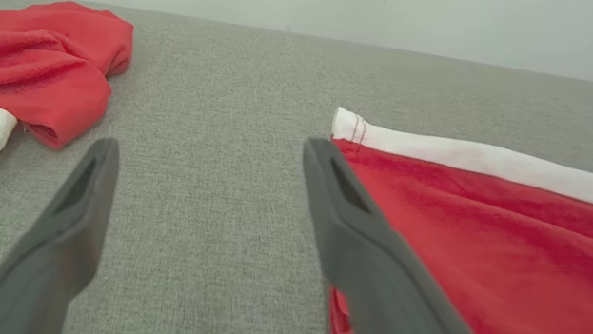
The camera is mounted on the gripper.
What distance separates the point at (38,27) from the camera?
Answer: That's 0.273 metres.
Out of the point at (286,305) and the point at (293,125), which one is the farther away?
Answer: The point at (293,125) is further away.
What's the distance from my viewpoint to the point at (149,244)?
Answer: 0.206 metres or so.
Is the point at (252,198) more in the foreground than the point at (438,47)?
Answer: Yes.
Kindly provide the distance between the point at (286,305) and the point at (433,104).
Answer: Around 0.215 metres.
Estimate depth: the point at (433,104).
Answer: Roughly 0.364 metres.
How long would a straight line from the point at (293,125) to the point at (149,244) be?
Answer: It comes to 0.125 metres.
